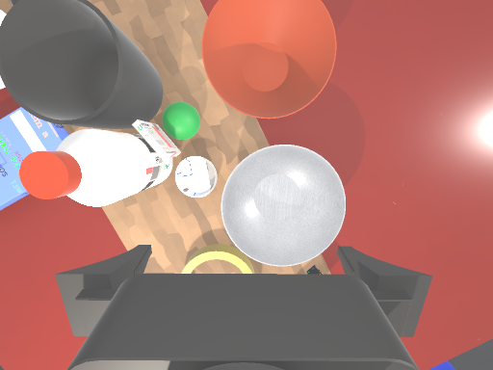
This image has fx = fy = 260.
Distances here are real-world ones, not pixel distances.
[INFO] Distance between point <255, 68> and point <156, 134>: 14cm
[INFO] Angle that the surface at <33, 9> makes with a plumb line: 0°
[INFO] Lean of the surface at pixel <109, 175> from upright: 29°
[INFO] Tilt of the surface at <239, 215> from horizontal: 50°
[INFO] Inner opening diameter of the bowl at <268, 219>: 13cm
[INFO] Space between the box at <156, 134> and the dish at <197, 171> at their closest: 1cm
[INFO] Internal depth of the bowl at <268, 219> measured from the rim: 6cm
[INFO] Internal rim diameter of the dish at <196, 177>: 5cm
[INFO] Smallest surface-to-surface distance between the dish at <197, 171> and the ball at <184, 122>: 2cm
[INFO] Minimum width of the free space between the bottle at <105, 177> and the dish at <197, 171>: 1cm
